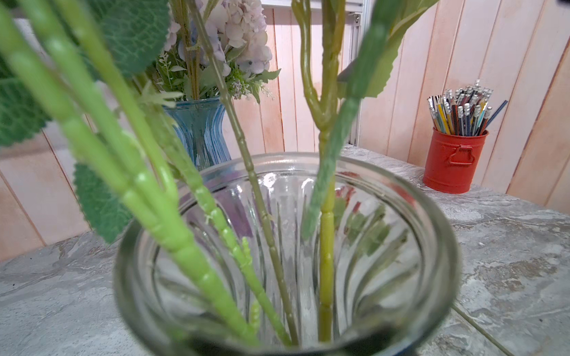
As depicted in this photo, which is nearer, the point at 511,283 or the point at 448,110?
the point at 511,283

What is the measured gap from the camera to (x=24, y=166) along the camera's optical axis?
39.8 cm

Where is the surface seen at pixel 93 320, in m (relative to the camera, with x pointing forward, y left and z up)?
(0.281, 0.233, -0.163)

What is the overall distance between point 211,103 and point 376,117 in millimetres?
574

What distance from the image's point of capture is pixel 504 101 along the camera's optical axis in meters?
0.433

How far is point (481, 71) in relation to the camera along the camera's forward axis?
0.474 metres

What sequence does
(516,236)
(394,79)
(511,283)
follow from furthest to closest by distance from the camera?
1. (394,79)
2. (516,236)
3. (511,283)

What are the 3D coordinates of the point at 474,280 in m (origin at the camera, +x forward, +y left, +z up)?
(0.288, -0.248, -0.126)

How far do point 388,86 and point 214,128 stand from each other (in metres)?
0.549

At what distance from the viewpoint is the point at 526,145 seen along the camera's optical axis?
43.7 cm

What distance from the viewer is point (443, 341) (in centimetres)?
23.0

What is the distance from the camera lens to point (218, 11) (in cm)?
25.1

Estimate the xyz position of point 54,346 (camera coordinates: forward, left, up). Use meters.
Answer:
(0.258, 0.257, -0.176)

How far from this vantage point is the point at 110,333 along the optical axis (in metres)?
0.266

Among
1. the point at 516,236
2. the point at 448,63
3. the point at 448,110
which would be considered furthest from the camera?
the point at 448,63

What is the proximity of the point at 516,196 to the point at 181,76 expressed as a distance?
651 mm

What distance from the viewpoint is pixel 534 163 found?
43.2cm

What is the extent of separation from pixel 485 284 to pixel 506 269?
0.156ft

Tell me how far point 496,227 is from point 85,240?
709 mm

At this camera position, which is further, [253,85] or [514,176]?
[514,176]

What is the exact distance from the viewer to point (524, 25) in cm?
41.0

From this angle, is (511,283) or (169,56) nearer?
(169,56)

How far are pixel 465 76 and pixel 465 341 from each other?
503 millimetres
